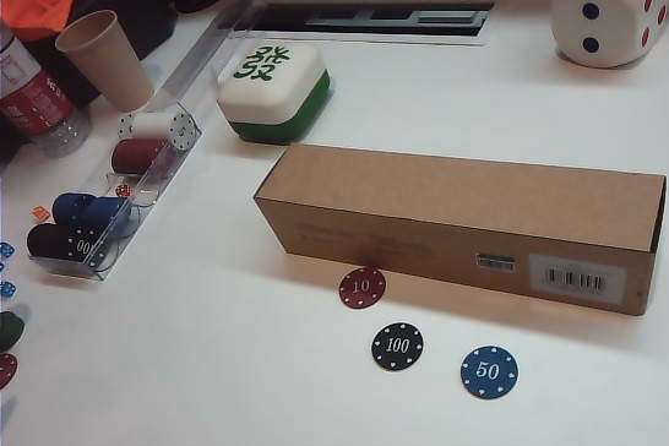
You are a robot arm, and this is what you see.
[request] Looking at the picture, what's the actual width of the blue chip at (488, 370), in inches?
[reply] 1.5 in
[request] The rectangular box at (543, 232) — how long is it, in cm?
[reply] 28.8 cm
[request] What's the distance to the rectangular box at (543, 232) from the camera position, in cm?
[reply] 35.1 cm
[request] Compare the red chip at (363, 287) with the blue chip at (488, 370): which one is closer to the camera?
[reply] The blue chip
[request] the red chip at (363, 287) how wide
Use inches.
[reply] 1.5 in
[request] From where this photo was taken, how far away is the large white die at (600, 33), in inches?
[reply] 19.5 in
